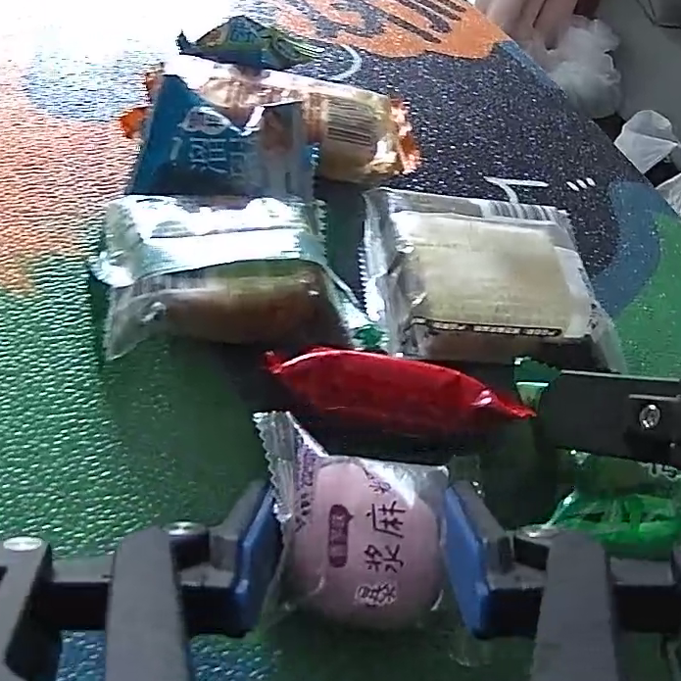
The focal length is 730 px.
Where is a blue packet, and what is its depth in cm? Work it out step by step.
Location: (194, 150)
Edge pixels: (143, 134), (307, 140)
Span in pixels = sqrt((307 - 143)^2 + (140 - 134)^2) = 164 px
Physical span: about 5.2 cm
Distance from the camera = focal length * physical span / span in pixels = 730 * 5.2 / 164 = 23.1 cm
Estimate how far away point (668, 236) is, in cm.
30.9
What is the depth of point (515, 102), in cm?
35.2
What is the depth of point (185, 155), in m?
0.214
